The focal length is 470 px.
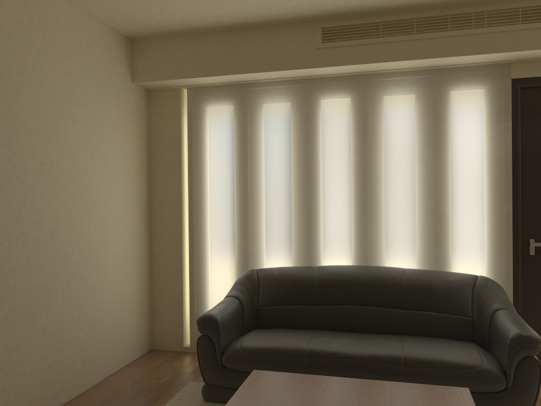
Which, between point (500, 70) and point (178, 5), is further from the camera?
point (500, 70)

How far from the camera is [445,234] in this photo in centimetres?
398

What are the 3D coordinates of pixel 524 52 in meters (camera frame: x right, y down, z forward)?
(1.95, -1.15, 3.59)

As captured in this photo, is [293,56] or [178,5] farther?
[293,56]

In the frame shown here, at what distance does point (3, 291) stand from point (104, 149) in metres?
1.46

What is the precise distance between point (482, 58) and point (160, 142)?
9.81ft

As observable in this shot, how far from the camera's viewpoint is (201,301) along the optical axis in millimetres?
4552

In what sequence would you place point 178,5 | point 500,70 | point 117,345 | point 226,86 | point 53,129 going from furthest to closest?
point 226,86, point 117,345, point 500,70, point 178,5, point 53,129

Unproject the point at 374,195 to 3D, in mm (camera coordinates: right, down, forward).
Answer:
(915, -68, 4129)

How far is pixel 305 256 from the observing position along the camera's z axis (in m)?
4.29

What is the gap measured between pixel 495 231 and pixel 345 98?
5.57ft

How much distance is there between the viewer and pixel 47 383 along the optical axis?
3.30 meters

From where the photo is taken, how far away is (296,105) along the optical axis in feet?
14.1

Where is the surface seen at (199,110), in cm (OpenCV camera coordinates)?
(-69, -89, 454)

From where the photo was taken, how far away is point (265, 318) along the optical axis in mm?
3929

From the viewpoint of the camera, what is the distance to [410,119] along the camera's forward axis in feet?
13.3

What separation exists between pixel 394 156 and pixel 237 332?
6.54 feet

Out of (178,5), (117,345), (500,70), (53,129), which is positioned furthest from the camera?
(117,345)

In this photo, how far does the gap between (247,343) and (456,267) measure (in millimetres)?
1884

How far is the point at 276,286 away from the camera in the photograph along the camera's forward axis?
13.0 feet

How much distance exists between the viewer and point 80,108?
12.0 feet

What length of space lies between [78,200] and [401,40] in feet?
9.39
